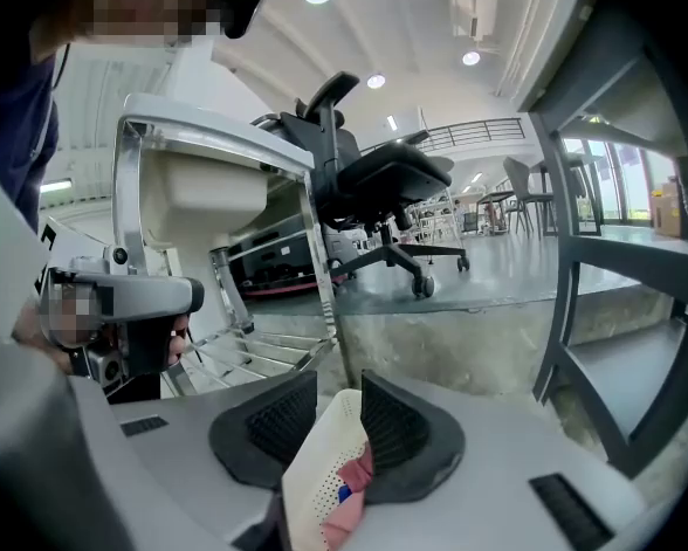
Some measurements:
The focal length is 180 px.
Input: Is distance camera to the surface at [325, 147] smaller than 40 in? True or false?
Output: True
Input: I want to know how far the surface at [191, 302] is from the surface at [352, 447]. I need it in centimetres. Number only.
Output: 48.8
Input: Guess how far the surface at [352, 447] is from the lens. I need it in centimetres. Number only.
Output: 32.8
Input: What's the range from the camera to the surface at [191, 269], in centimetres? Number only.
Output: 72.2
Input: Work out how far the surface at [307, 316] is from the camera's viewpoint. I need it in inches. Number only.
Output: 23.3
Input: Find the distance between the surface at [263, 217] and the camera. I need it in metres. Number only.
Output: 0.598
